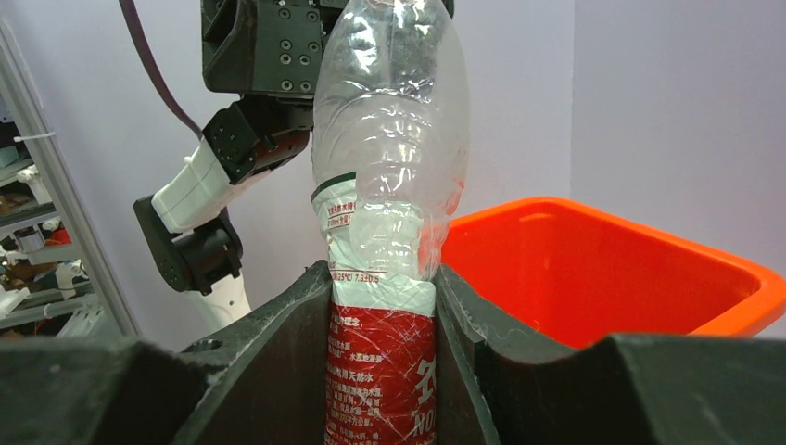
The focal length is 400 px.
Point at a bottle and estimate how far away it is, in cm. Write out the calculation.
Location: (391, 101)
Opposite edges: (321, 222), (449, 222)
Span in the image = 449 - 321 = 128 px
Real span ~ 3.7 cm
Depth = focal length * real span / span in the image = 400 * 3.7 / 128 = 11.6 cm
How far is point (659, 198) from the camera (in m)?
0.763
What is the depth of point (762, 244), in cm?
61.1
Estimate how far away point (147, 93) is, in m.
0.673
